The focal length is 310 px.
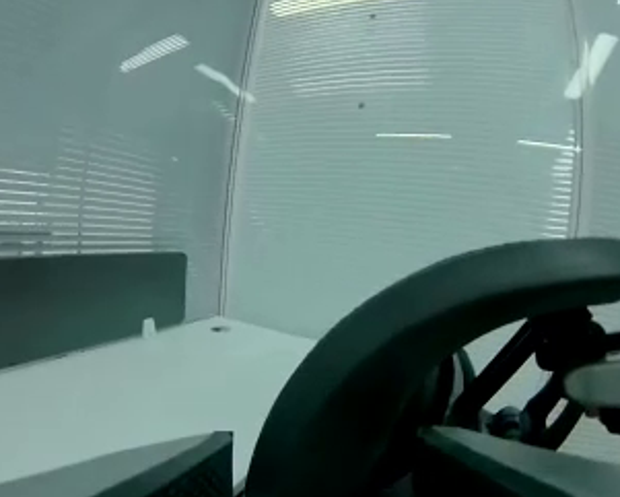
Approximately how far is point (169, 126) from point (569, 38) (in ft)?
4.254

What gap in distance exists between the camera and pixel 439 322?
6.8 centimetres

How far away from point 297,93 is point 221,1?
1.561ft

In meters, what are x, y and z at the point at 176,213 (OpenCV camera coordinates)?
(-0.441, -0.121, 0.993)

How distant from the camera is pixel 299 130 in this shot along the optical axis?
3.581 ft

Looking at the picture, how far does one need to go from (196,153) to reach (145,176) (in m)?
0.230

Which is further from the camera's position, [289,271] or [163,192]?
[289,271]

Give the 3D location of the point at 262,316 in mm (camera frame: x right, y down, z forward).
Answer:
(-180, 254, 1142)

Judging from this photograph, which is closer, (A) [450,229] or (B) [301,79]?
(A) [450,229]

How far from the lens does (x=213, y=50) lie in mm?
1033

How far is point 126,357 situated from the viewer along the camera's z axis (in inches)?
27.65

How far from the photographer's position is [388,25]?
961mm

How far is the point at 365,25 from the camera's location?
994 millimetres

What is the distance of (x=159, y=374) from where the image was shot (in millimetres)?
648

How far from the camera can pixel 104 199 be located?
755 millimetres

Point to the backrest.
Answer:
(429, 361)

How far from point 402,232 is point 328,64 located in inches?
25.90

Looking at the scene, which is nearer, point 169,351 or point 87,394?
point 87,394
